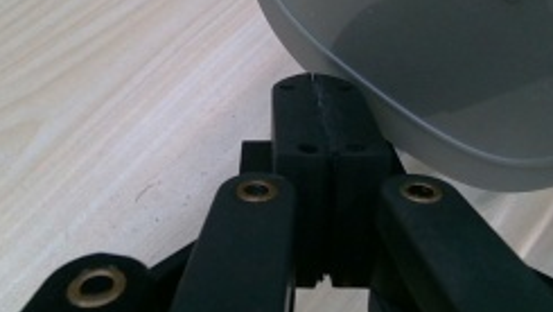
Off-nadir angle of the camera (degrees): 27
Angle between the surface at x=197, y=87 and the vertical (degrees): 90
